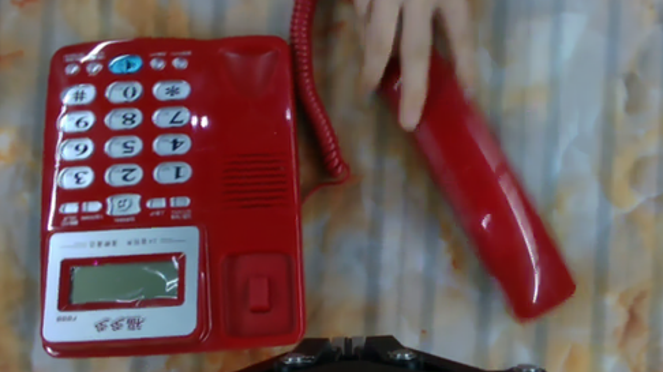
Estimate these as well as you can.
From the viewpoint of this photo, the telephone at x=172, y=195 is 40 cm away.
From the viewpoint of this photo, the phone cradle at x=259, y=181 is 40 cm away.
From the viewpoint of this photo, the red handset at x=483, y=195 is 40 cm away.
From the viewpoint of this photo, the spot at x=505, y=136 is 44 cm away.
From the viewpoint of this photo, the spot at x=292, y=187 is 40 cm away.
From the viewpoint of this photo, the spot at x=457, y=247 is 44 cm away.
